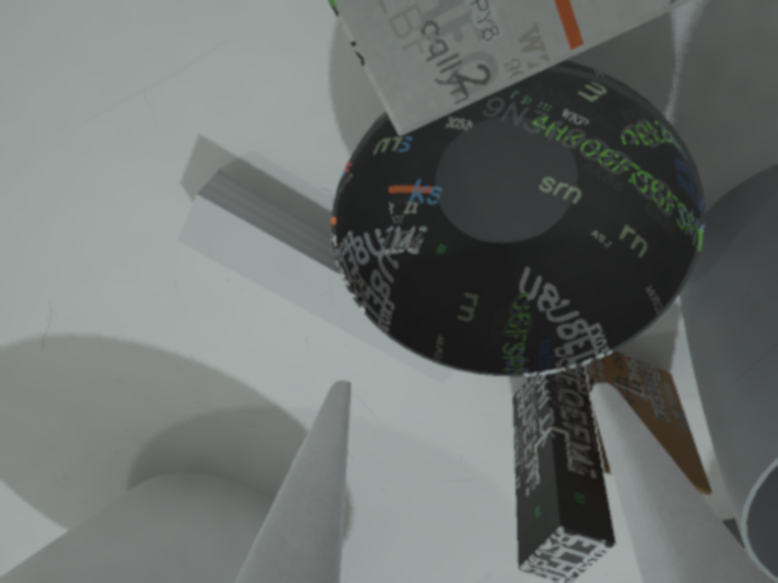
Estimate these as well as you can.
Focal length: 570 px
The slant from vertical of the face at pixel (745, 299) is 5°.
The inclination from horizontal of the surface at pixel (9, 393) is 0°.
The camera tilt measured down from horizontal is 52°.
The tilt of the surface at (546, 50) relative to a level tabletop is 1°.
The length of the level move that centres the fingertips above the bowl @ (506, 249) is 0.5 inches.
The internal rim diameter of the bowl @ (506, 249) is 3.6 inches.
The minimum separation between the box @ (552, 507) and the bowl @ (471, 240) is 1.1 inches.
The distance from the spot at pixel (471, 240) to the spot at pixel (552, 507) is 3.4 inches.
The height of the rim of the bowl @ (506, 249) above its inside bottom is 1.5 inches.
